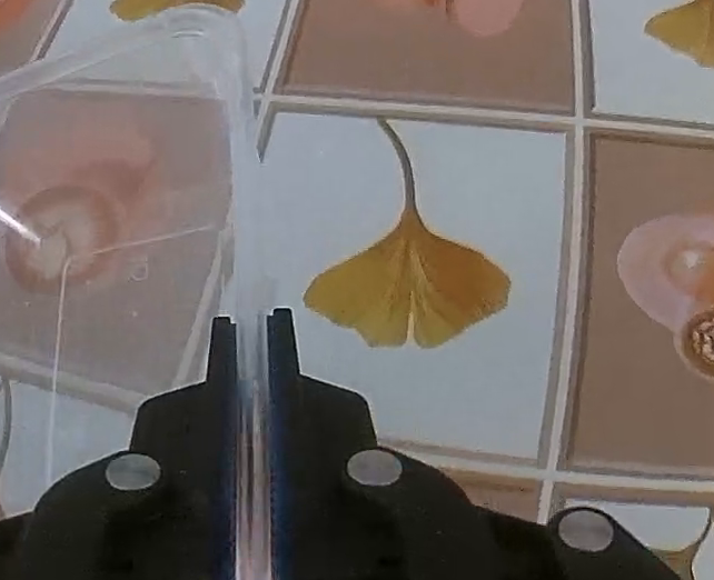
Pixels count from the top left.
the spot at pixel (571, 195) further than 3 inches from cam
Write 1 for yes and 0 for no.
1
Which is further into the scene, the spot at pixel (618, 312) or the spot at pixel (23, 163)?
the spot at pixel (23, 163)
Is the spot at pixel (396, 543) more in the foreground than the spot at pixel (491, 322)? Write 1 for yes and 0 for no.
1
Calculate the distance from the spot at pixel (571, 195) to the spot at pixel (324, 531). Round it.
It's about 5 inches.
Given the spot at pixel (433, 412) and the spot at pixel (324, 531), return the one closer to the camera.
It looks like the spot at pixel (324, 531) is nearer.
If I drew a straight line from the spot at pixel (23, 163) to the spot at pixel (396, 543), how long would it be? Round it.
8 inches
